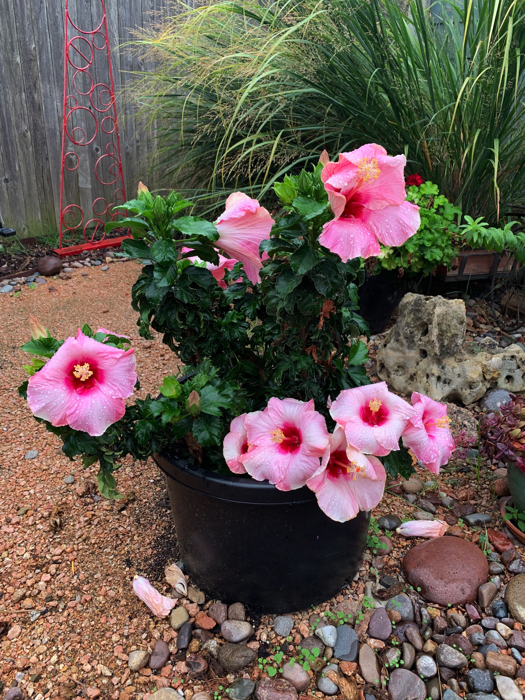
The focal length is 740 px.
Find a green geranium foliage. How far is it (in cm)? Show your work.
Position in the image: (427, 236)
Endpoints: (407, 273), (445, 197)
Span in pixels = sqrt((445 - 407)**2 + (273 - 197)**2) = 85 px
Real span ~ 21.5 cm
Distance from the camera = focal length * real span / span in pixels = 740 * 21.5 / 85 = 187.2 cm
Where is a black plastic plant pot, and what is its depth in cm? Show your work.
Position in the image: (258, 540)
Endpoints: (170, 500), (351, 578)
Span in pixels = sqrt((351 - 170)**2 + (578 - 500)**2) = 197 px
Real span ~ 29.0 cm
Distance from the camera = focal length * real span / span in pixels = 740 * 29.0 / 197 = 108.9 cm
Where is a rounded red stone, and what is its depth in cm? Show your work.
Position in the image: (446, 570)
Endpoints: (403, 563), (488, 576)
Span in pixels = sqrt((488 - 403)**2 + (576 - 563)**2) = 86 px
Real span ~ 13.9 cm
Distance from the camera = focal length * real span / span in pixels = 740 * 13.9 / 86 = 119.6 cm
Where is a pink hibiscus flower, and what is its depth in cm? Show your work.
Position in the image: (367, 204)
Endpoints: (362, 257), (371, 143)
Span in pixels = sqrt((371 - 362)**2 + (257 - 143)**2) = 114 px
Real span ~ 13.5 cm
Distance from the camera = focal length * real span / span in pixels = 740 * 13.5 / 114 = 87.6 cm
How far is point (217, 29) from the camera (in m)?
2.554
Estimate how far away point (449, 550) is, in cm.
122.6
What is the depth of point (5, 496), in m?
1.400
